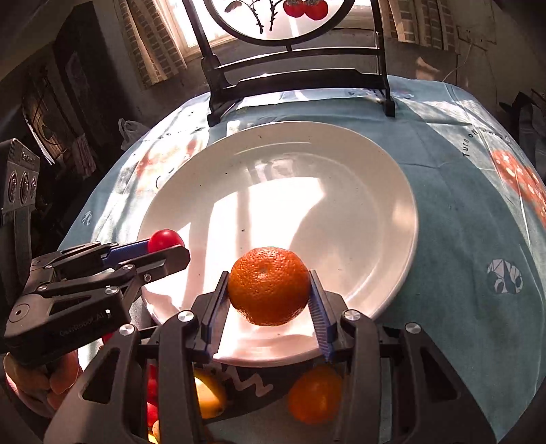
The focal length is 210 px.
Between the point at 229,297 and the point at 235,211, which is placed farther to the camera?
the point at 235,211

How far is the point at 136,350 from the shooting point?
53 mm

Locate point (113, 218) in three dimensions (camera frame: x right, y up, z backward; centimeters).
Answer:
(-25.9, 0.5, -27.0)

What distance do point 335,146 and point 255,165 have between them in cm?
9.6

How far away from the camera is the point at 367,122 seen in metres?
0.277

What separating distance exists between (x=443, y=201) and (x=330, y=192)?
0.120m

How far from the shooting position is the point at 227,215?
0.685ft

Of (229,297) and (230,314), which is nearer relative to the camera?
(229,297)

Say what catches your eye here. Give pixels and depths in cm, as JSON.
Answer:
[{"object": "yellow fruit", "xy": [208, 397], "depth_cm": 8.9}, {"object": "orange", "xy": [269, 286], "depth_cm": 9.8}, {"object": "black-framed round screen", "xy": [294, 79], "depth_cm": 34.3}]

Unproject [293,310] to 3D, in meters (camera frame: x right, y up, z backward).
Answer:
(0.011, -0.045, -0.099)

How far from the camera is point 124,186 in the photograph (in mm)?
320

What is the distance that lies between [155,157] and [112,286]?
33.8cm

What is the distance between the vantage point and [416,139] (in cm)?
22.3

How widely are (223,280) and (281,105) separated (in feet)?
1.221

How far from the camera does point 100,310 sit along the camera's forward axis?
6.4 centimetres

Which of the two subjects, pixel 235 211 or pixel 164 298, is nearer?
pixel 164 298

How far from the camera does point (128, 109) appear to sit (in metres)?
1.144

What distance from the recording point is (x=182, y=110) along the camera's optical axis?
20.62 inches
